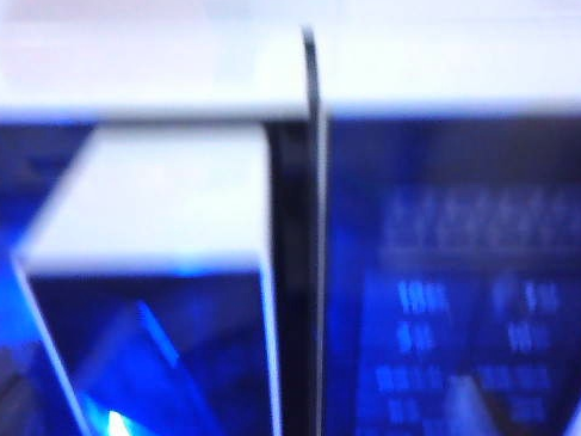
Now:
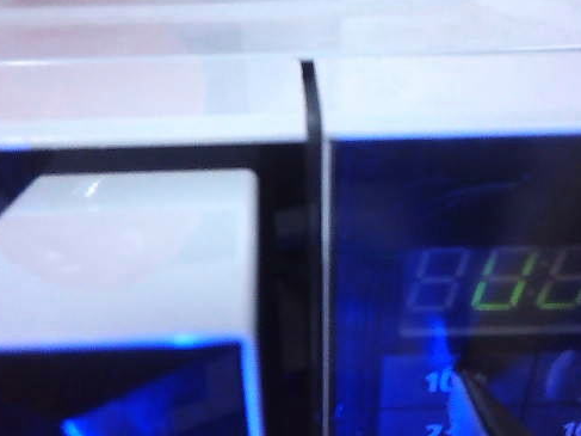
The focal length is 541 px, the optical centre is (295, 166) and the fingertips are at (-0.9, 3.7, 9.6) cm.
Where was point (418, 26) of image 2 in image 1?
out of view
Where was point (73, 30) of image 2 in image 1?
out of view
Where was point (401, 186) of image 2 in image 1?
[381, 147]
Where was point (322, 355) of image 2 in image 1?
[318, 275]
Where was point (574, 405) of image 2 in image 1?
[514, 310]
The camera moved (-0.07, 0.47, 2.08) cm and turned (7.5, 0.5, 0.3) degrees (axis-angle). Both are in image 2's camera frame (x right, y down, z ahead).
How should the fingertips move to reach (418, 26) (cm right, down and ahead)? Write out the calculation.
In image 1: out of view, so can't triangulate
Depth: about 11.5 cm
Right of the camera = (x - centre x) * depth / focal length = (418 - 295) * 11.5 / 541 = 2.6 cm
Down from the camera = (y - centre y) * depth / focal length = (26 - 166) * 11.5 / 541 = -3.0 cm
Offset = (right, down, depth) - fingertips = (2.6, -3.0, 11.5) - (-0.9, 3.7, 9.6) = (3.5, -6.7, 1.9) cm
Is that point where the fingertips would close? no
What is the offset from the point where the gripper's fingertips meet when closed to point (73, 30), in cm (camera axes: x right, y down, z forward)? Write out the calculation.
In image 1: out of view, so can't triangulate
Depth: about 11.6 cm
Right of the camera = (x - centre x) * depth / focal length = (73 - 295) * 11.6 / 541 = -4.8 cm
Down from the camera = (y - centre y) * depth / focal length = (30 - 166) * 11.6 / 541 = -2.9 cm
Offset = (right, down, depth) - fingertips = (-4.8, -2.9, 11.6) - (-0.9, 3.7, 9.6) = (-3.9, -6.6, 2.0) cm
Is that point where the fingertips would close? no
